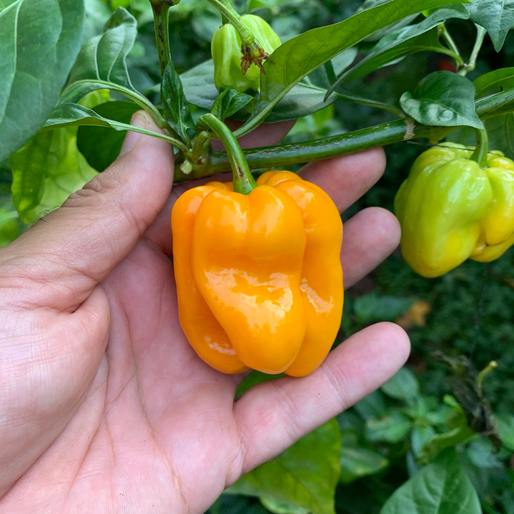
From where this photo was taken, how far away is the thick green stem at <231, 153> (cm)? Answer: 21.5 cm
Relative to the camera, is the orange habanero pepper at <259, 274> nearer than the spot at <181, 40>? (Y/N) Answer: Y
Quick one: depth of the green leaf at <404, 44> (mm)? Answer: 227 mm
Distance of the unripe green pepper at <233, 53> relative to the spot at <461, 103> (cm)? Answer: 7.4 cm
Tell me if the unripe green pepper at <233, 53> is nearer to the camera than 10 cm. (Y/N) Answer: N
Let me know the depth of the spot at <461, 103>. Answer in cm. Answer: 21.3 cm
